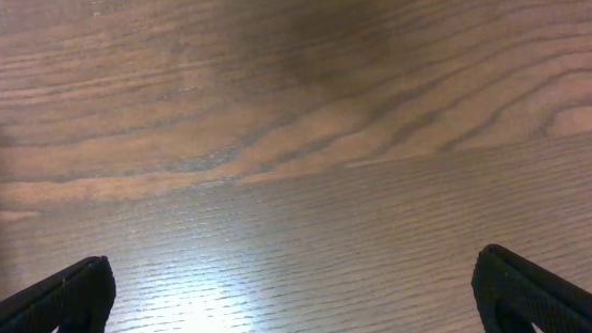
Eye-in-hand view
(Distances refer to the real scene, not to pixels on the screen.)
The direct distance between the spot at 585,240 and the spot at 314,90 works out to 0.218 m.
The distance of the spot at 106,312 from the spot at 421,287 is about 0.212 m.
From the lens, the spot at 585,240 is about 0.252 m away.
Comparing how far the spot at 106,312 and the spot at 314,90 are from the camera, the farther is the spot at 314,90.
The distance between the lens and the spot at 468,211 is 0.248 m.
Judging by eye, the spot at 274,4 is 0.239 m from the camera.
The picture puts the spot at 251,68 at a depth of 0.238 m.
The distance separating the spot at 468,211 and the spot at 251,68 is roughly 0.182 m.
